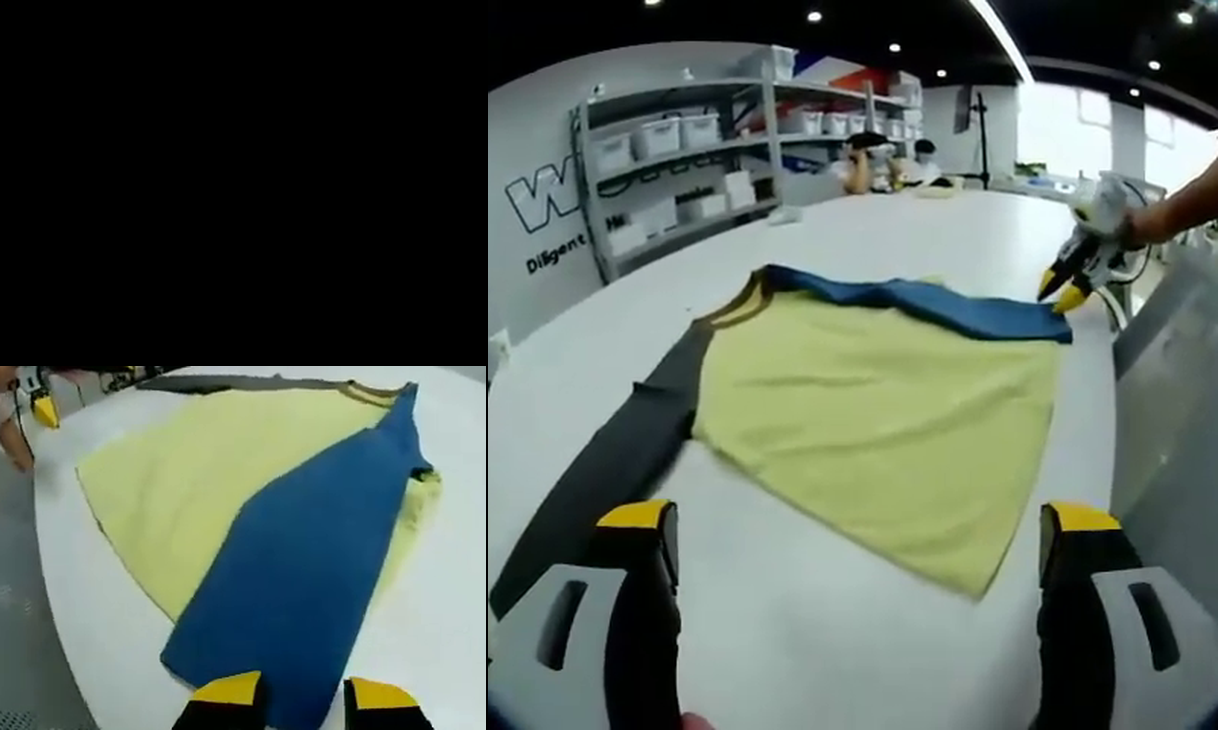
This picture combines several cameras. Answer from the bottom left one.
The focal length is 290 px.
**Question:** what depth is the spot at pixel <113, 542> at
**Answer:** 21 centimetres

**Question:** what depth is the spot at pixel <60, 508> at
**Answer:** 26 centimetres

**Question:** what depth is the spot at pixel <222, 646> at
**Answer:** 14 centimetres

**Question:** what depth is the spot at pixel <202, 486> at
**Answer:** 24 centimetres

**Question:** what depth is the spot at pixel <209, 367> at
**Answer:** 60 centimetres

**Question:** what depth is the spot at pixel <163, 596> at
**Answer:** 17 centimetres

